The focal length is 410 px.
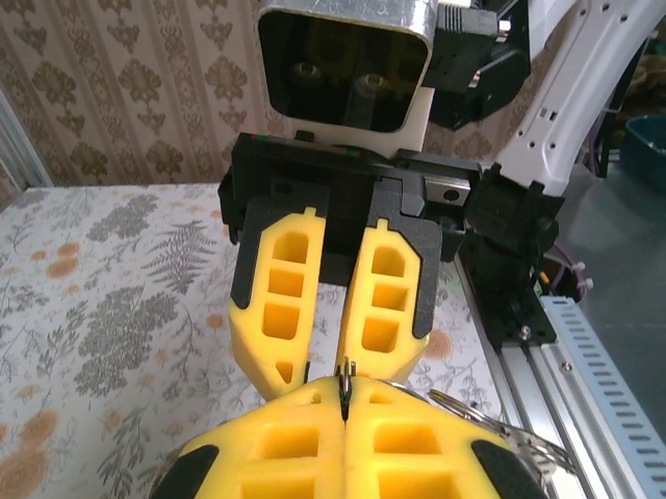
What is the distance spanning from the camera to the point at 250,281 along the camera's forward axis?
0.123 metres

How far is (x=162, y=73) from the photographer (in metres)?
0.641

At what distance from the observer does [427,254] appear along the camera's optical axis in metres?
0.132

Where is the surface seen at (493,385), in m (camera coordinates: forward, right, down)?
(0.400, 0.156, 0.134)

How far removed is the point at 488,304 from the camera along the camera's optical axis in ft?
1.534

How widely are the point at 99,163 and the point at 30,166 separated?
11.9 cm

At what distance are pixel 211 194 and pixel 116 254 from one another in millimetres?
180

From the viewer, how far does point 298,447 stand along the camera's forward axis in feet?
0.237

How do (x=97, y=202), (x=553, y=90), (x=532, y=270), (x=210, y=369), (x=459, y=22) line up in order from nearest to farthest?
(x=459, y=22) < (x=553, y=90) < (x=210, y=369) < (x=532, y=270) < (x=97, y=202)

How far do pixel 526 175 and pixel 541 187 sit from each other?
0.019 meters

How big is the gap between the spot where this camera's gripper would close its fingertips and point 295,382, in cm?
2.5

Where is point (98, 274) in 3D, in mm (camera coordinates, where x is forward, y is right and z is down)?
(536, -317, 33)

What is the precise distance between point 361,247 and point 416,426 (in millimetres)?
68

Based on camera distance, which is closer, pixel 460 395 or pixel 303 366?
pixel 303 366

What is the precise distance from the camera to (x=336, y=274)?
0.183 meters

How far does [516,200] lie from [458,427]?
0.371 meters

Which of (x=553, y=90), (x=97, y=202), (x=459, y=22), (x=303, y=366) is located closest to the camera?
(x=459, y=22)

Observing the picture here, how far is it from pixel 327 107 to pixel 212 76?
0.603 metres

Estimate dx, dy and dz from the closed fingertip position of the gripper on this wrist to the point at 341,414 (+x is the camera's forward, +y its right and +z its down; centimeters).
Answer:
(-2.0, -0.1, -0.5)

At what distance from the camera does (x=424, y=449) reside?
0.071m

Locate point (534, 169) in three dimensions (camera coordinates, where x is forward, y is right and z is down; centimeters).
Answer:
(38.2, 18.7, -7.6)

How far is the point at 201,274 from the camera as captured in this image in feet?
1.742

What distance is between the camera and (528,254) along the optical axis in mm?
419

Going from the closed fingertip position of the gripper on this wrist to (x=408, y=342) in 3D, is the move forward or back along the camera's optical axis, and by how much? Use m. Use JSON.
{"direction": "forward", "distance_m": 0.027}

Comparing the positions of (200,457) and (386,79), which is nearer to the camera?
(200,457)

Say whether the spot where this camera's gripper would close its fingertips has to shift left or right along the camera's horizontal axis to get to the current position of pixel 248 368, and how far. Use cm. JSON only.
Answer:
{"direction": "left", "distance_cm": 2.9}

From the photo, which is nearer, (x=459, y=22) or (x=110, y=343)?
(x=459, y=22)
